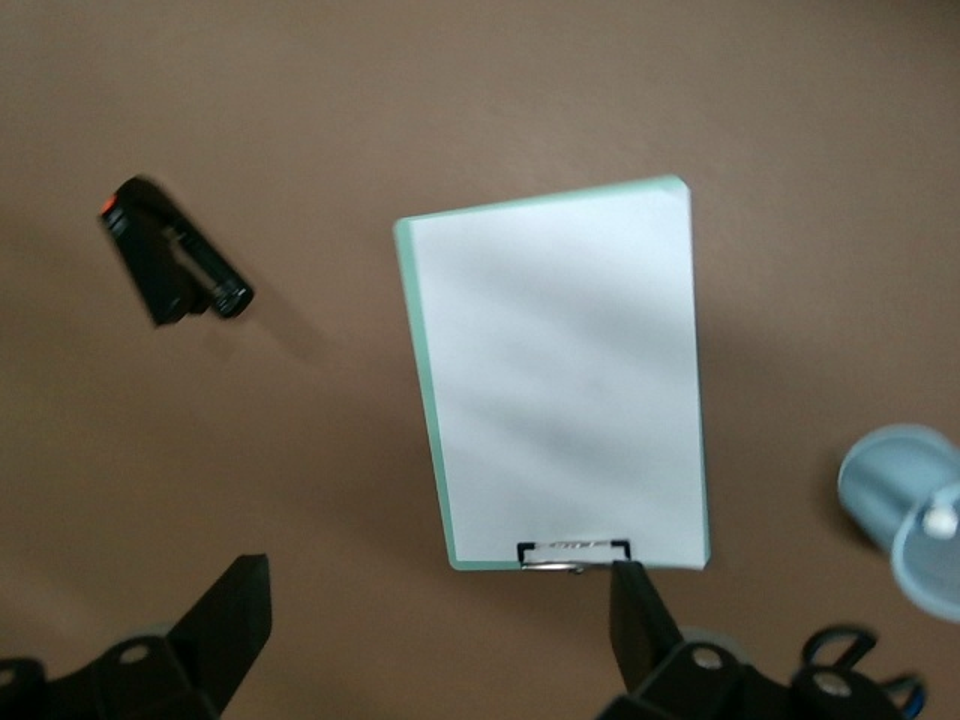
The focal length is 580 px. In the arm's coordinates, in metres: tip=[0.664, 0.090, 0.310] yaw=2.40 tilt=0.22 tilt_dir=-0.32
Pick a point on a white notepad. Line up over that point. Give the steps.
White notepad: pixel (551, 303)
Going straight down, the gripper lands at: (542, 359)
Offset right in the picture ≈ 0.006 m
Offset up in the picture ≈ 0.044 m
Picture right, in the arm's axes = (cos(yaw), sin(yaw)) = (cos(2.40), sin(2.40)) = (-0.737, 0.675)
Picture up, in the arm's axes = (-sin(yaw), cos(yaw)) = (-0.675, -0.737)
Move = offset right × picture right + offset up × picture up = 0.006 × (-0.737, 0.675) + 0.044 × (-0.675, -0.737) = (-0.034, -0.028) m
Goal = tip + move = (0.664, 0.090) + (-0.034, -0.028) = (0.630, 0.062) m
Distance to move = √((-0.034)² + (-0.028)²) = 0.044 m
Lined up to begin with (within 0.02 m)? 0.044 ≥ 0.02, so no
